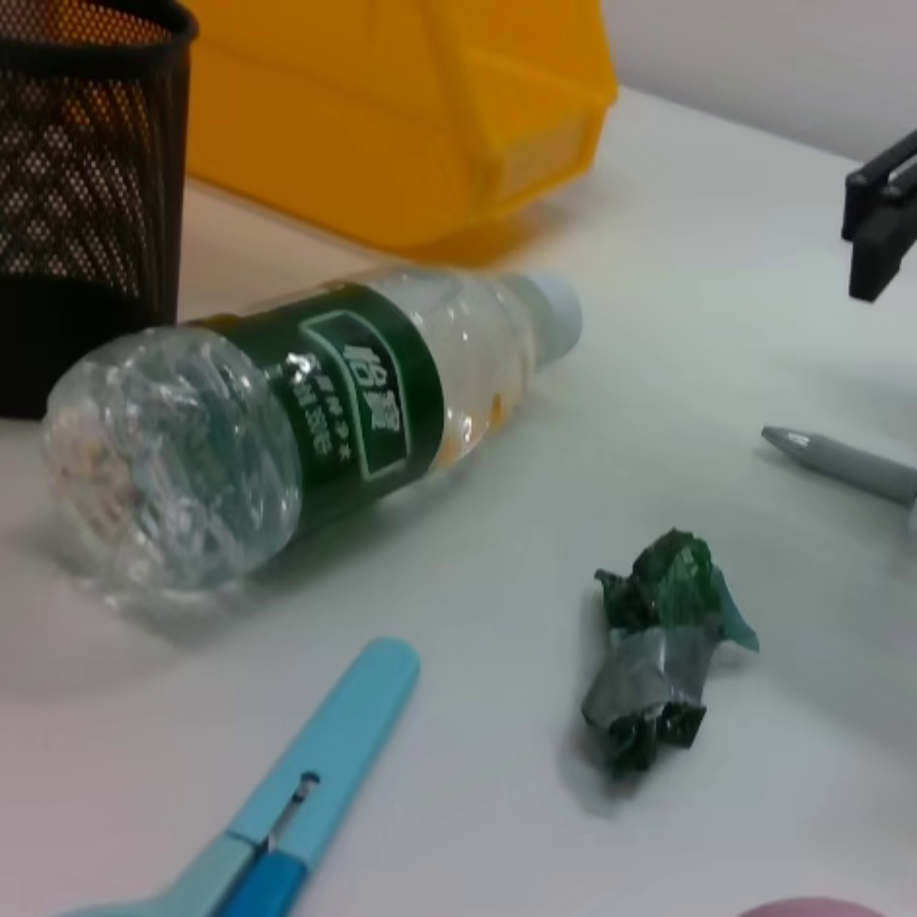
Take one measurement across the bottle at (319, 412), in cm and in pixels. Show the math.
Real size ~ 5.3 cm
Opposite edges: (292, 301), (344, 512)
Apparent size = sqrt((344 - 292)**2 + (512 - 301)**2) = 217 px
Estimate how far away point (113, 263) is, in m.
0.33
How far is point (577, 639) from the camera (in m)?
0.31
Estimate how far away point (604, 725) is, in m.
0.26
